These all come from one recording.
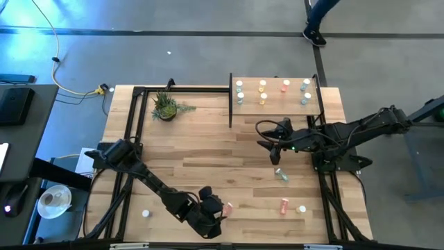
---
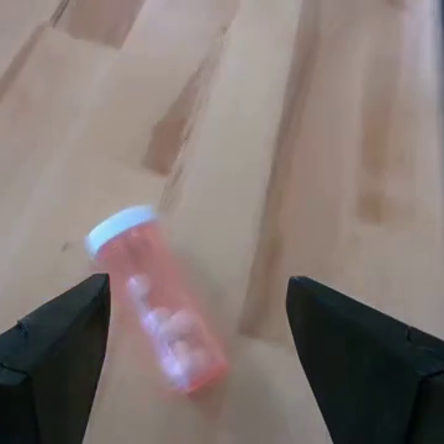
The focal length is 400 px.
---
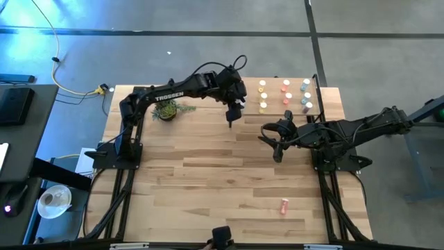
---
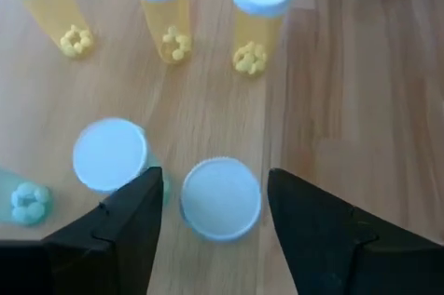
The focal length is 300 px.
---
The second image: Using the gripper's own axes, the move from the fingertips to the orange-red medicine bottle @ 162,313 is 0.5 inches left, 1.0 inches down and 1.2 inches forward.
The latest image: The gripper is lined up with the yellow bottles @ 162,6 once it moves 1.0 inches left and 2.4 inches up.
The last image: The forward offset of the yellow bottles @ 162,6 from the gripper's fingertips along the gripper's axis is 2.1 inches.
